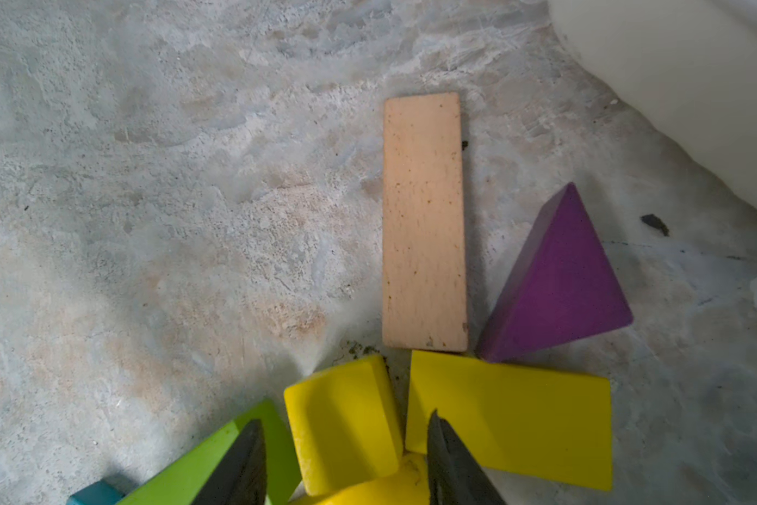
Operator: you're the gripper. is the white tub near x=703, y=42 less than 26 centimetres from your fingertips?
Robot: yes
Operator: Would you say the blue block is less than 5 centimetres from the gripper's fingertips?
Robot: no
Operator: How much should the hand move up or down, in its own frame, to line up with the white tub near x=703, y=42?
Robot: up 8.6 centimetres
